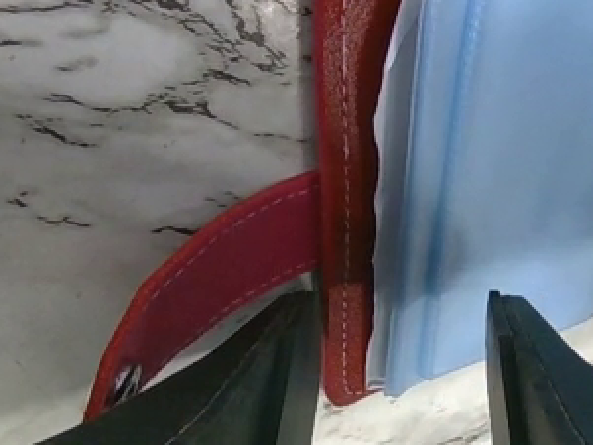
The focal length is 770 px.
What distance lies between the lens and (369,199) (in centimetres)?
13.9

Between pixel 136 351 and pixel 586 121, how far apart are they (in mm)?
90

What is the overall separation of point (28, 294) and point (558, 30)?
9.5cm

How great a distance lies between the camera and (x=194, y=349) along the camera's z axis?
0.146m

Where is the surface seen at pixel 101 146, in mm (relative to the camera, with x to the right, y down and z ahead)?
(-27, -11, 117)

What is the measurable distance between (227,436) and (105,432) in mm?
13

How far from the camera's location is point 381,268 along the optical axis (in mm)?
148

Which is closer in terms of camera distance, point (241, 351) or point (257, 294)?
point (241, 351)

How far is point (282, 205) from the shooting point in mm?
135

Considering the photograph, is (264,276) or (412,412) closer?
(264,276)

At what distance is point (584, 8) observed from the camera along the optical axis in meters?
0.125

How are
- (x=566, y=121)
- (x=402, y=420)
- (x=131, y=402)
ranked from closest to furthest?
(x=131, y=402)
(x=566, y=121)
(x=402, y=420)

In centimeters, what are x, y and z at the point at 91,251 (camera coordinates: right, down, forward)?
(-3.1, 0.4, 12.7)

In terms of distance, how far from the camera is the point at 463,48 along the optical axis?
0.393ft

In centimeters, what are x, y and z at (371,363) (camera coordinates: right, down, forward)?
(1.6, 3.0, 16.6)

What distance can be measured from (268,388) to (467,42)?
0.199ft

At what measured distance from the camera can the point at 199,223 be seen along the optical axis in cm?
13.2

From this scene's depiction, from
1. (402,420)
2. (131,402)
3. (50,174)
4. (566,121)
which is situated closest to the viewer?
(131,402)

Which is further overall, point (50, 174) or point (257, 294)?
point (257, 294)

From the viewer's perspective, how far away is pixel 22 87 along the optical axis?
0.353 ft

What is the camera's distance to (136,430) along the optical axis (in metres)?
0.086

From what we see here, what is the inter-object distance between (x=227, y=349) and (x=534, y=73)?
0.068 meters
